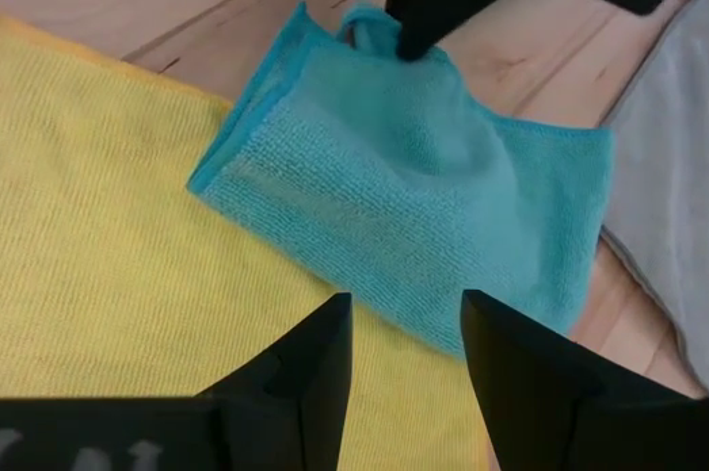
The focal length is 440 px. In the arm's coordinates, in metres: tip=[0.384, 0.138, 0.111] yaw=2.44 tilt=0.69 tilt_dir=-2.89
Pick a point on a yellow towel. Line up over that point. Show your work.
Yellow towel: at (106, 293)
Spot straight below the gripper: (284, 317)
Offset right in the picture ≈ -0.076 m
Offset up in the picture ≈ 0.009 m
Picture right, in the arm's axes = (cos(yaw), sin(yaw)) = (cos(2.44), sin(2.44)) = (-0.764, 0.645)
Picture up, in the arm's axes = (-sin(yaw), cos(yaw)) = (-0.645, -0.764)
Move = offset right × picture right + offset up × picture up = -0.076 × (-0.764, 0.645) + 0.009 × (-0.645, -0.764) = (0.052, -0.056) m
New position = tip + move = (0.384, 0.138) + (0.052, -0.056) = (0.436, 0.082) m
Distance to move = √(0.052² + (-0.056)²) = 0.076 m
Lined up already (within 0.02 m)? 0.076 ≥ 0.02, so no
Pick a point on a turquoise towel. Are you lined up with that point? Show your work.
Turquoise towel: at (429, 198)
Spot straight below the gripper: (284, 317)
Offset right in the picture ≈ 0.050 m
Offset up in the picture ≈ 0.052 m
Picture right, in the arm's axes = (cos(yaw), sin(yaw)) = (cos(2.44), sin(2.44)) = (-0.764, 0.645)
Picture up, in the arm's axes = (-sin(yaw), cos(yaw)) = (-0.645, -0.764)
Move = offset right × picture right + offset up × picture up = 0.050 × (-0.764, 0.645) + 0.052 × (-0.645, -0.764) = (-0.072, -0.007) m
New position = tip + move = (0.384, 0.138) + (-0.072, -0.007) = (0.312, 0.131) m
Distance to move = √((-0.072)² + (-0.007)²) = 0.072 m
Lined up (within 0.02 m)? 0.072 ≥ 0.02, so no
